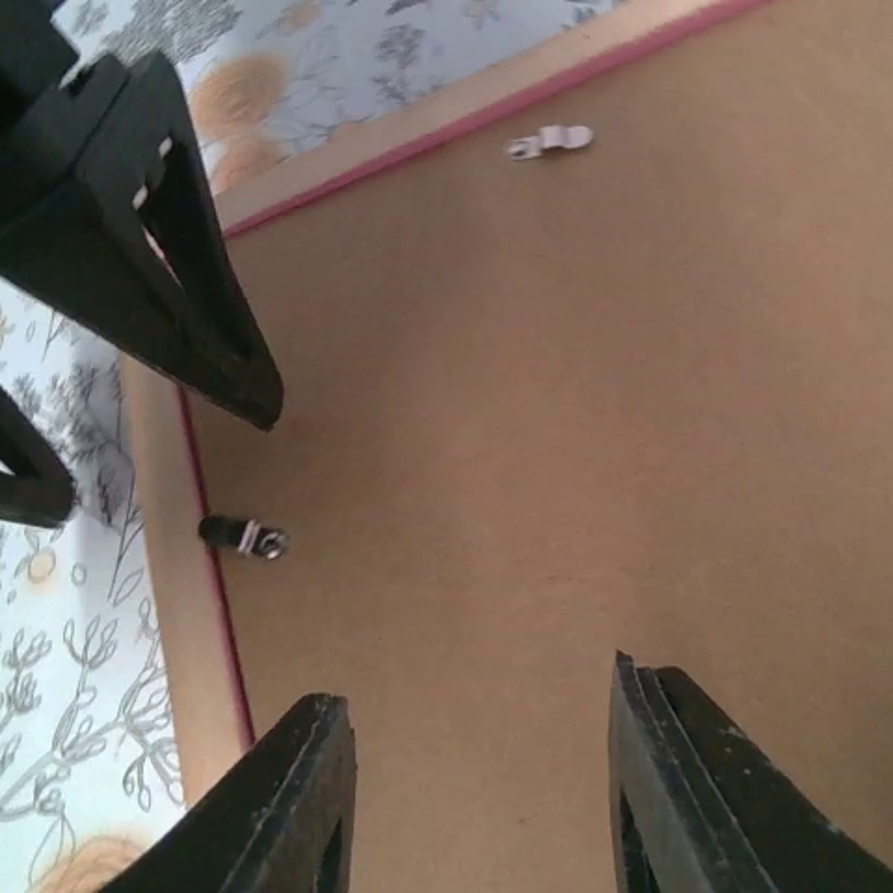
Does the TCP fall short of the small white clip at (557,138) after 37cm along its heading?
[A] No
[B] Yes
A
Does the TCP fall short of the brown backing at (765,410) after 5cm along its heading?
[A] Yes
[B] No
A
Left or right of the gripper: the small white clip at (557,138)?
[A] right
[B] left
A
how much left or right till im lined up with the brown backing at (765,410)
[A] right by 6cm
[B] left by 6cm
A
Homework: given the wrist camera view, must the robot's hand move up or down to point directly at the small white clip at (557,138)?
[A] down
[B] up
B
